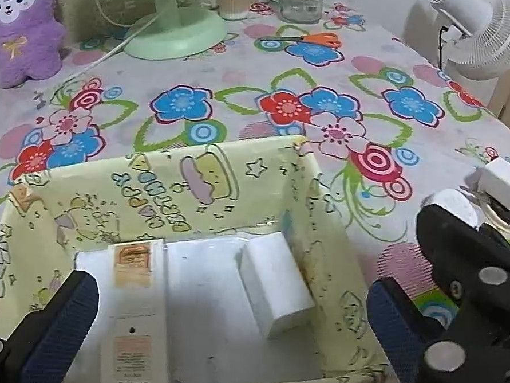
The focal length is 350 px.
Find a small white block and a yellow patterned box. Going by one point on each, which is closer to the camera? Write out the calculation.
Small white block: at (281, 303), depth ≈ 19.1 cm
Yellow patterned box: at (262, 186), depth ≈ 23.6 cm
Depths: 19.1 < 23.6
Answer: small white block
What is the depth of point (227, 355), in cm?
21.2
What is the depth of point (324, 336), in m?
0.181
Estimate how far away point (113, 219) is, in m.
0.238
